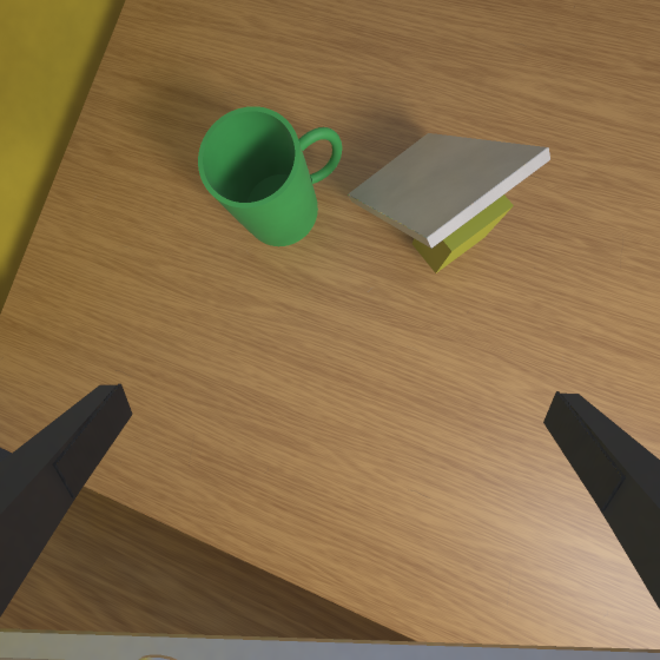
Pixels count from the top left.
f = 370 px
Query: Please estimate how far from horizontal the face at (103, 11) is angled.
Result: about 90 degrees
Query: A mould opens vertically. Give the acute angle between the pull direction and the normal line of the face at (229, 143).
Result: about 90 degrees
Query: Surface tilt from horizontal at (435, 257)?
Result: about 90 degrees
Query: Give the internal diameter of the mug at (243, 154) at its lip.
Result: about 3.2 in
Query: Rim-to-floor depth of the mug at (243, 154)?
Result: about 4.1 in
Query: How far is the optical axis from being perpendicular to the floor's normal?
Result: about 82 degrees
